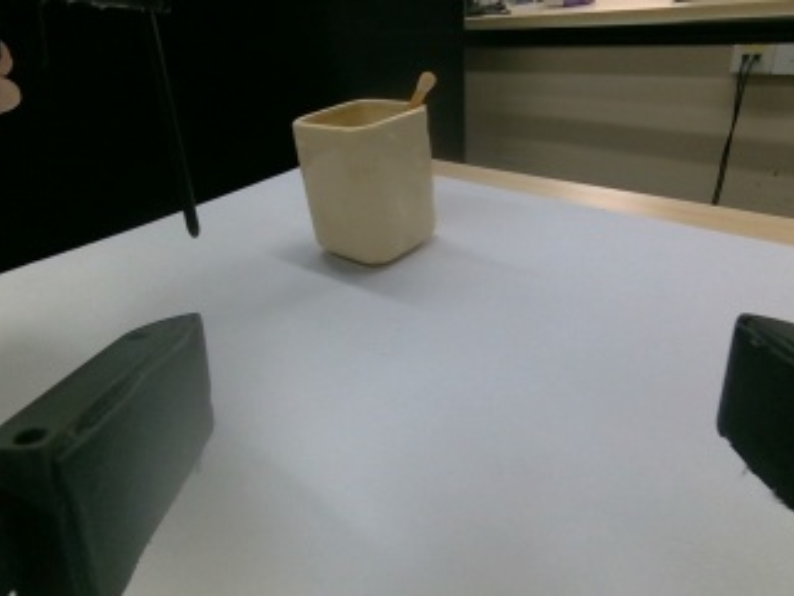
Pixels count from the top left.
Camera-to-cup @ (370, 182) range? The cup @ (370, 182) sits about 38.6 centimeters away.
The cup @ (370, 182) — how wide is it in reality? Approximately 9.8 centimeters.
